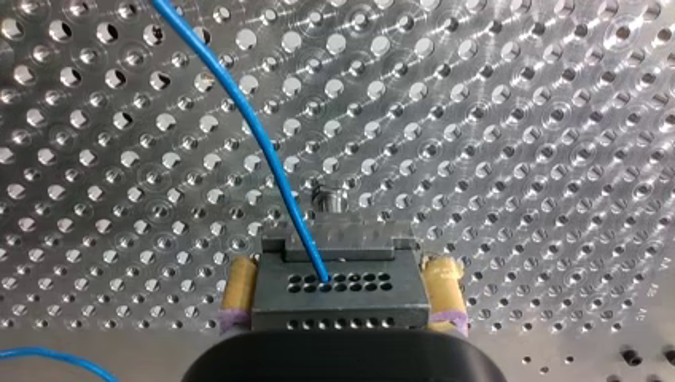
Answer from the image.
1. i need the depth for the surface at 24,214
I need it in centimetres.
25.4
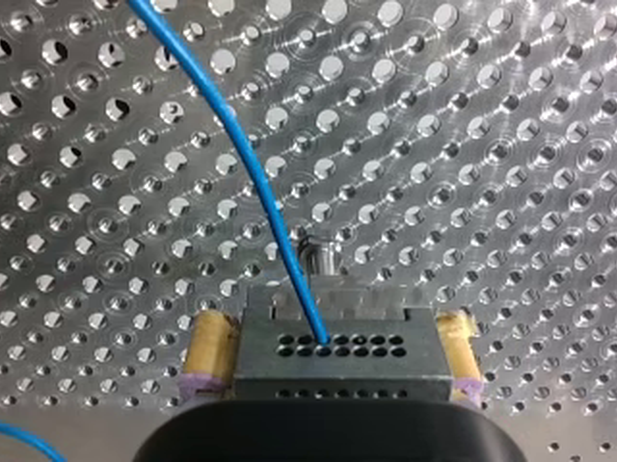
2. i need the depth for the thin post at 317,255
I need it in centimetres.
24.6
